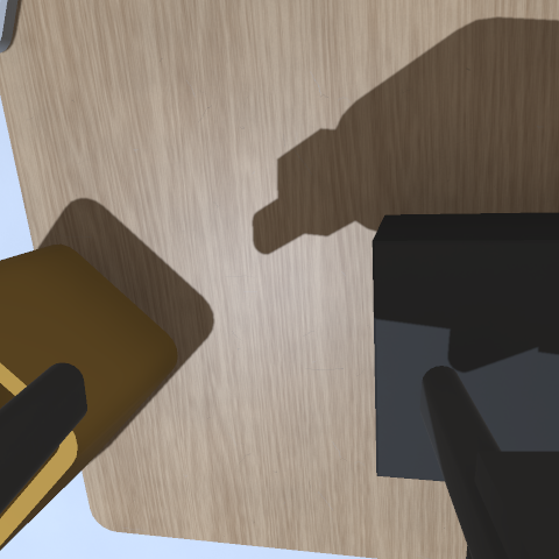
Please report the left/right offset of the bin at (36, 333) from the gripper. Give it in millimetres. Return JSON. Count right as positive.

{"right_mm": -84}

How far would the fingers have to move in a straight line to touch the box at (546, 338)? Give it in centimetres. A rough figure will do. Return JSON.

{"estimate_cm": 8}

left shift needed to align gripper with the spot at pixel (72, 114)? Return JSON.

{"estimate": true}

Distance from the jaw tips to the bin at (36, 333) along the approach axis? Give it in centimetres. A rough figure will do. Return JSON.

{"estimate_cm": 5}

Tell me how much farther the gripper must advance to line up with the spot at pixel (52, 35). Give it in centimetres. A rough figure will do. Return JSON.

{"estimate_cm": 10}

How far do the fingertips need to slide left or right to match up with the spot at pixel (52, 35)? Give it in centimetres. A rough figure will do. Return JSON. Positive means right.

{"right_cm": -9}

